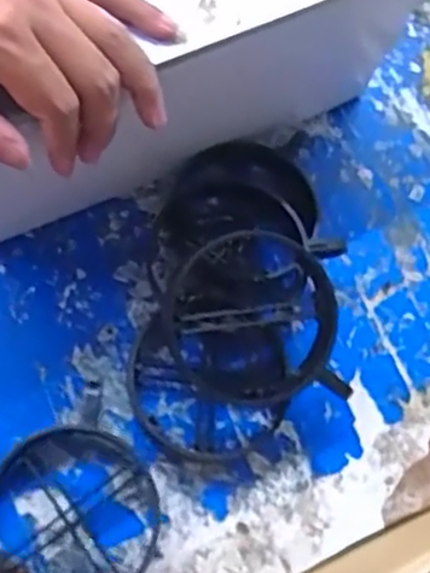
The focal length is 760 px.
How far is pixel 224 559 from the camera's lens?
470mm

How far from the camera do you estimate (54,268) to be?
0.502 meters

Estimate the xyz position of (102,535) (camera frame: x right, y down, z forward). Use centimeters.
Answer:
(-6.7, 14.4, 45.6)

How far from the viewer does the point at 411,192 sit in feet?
1.819

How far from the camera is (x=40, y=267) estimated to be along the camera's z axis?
1.643 ft

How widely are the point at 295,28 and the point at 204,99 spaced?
2.84 inches

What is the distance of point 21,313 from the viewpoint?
49.0 cm

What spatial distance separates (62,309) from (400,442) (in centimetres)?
23.2

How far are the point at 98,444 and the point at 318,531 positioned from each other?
0.142m

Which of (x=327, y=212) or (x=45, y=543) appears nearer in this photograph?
(x=45, y=543)

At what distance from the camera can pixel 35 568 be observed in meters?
0.446

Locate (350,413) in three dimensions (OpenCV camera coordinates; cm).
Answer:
(8.5, 7.9, 50.2)

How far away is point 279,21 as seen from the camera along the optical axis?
39.5cm

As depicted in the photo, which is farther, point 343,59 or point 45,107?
point 343,59

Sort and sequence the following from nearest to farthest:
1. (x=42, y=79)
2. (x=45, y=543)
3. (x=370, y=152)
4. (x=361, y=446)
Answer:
(x=42, y=79)
(x=45, y=543)
(x=361, y=446)
(x=370, y=152)

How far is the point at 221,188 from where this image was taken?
19.83 inches

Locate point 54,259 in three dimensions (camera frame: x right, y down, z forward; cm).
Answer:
(-10.8, -1.8, 50.5)

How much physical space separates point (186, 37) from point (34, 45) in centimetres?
8.8

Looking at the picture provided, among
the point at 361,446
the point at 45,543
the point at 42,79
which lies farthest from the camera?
the point at 361,446

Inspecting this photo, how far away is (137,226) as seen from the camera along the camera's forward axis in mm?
515

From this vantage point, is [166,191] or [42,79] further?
[166,191]

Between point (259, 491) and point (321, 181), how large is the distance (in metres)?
0.218
